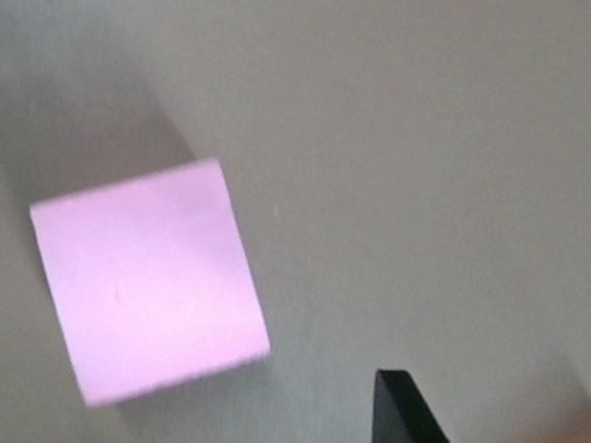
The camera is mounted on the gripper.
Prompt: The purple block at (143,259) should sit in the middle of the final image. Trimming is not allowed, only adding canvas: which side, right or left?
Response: left

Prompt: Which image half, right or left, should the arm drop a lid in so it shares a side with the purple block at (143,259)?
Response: left

